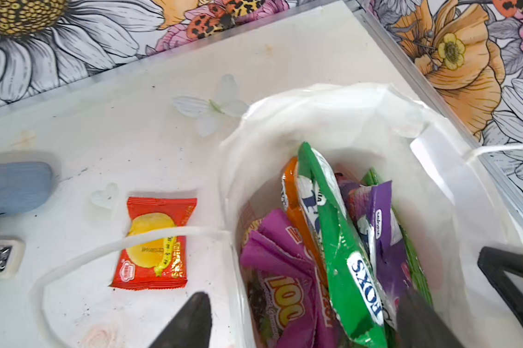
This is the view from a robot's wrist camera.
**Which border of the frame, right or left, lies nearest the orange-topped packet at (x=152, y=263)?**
left

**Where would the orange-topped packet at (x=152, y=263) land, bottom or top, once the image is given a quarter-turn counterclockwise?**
bottom

